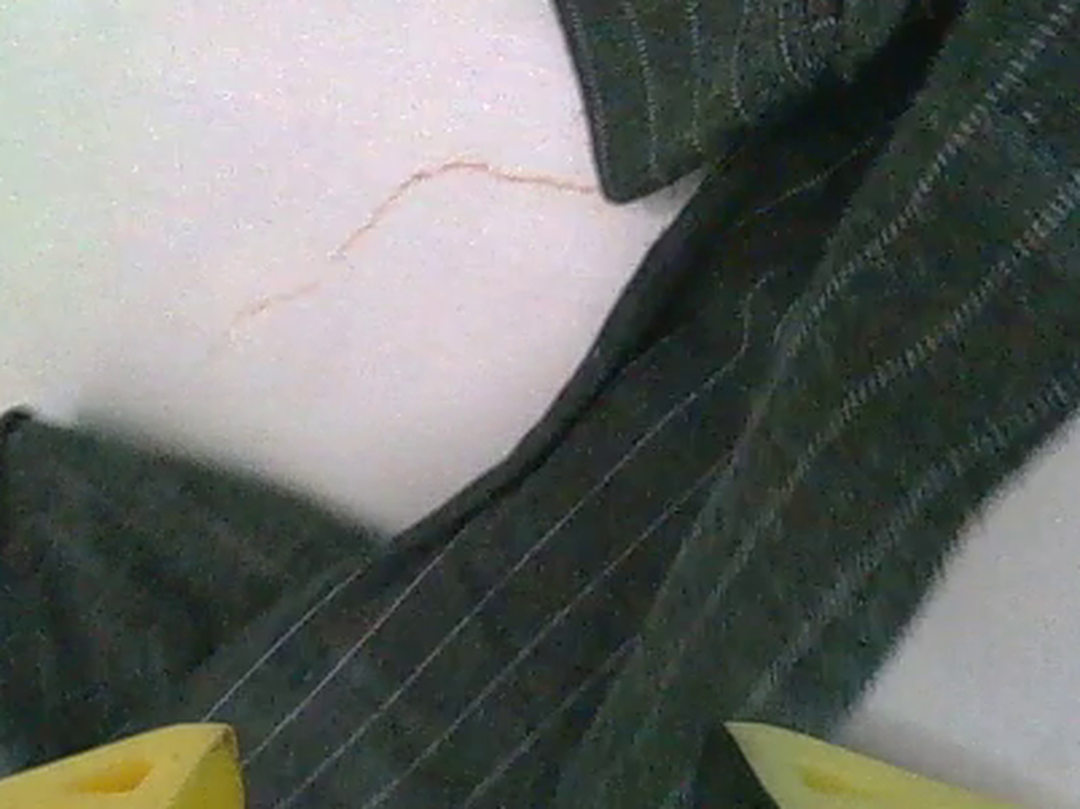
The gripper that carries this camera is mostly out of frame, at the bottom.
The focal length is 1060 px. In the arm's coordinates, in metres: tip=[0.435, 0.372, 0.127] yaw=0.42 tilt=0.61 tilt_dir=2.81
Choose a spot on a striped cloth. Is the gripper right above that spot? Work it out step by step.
Striped cloth: at (968, 49)
Spot straight below the gripper: (689, 599)
Error right in the image ≈ 0.035 m
Error up in the image ≈ 0.078 m
Image right, in the arm's axes = (cos(yaw), sin(yaw)) = (cos(0.42), sin(0.42)) = (0.913, 0.408)
Image up, in the arm's axes = (-sin(yaw), cos(yaw)) = (-0.408, 0.913)
Move = error right × image right + error up × image up = 0.035 × (0.913, 0.408) + 0.078 × (-0.408, 0.913) = (0.000, 0.085) m
Goal = tip + move = (0.435, 0.372) + (0.000, 0.085) = (0.435, 0.457) m
Distance to move = √(0.000² + 0.085²) = 0.085 m
Lined up (within 0.02 m)? 0.085 ≥ 0.02, so no
